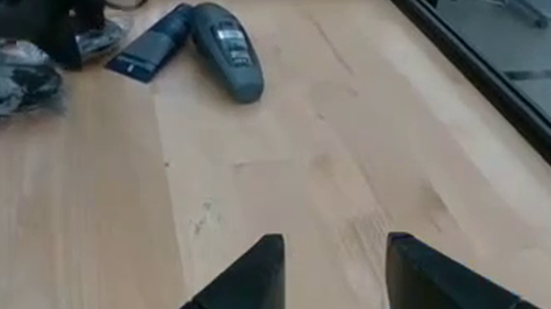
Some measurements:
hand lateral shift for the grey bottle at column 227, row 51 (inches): left by 2.3
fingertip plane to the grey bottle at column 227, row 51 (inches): 14.1
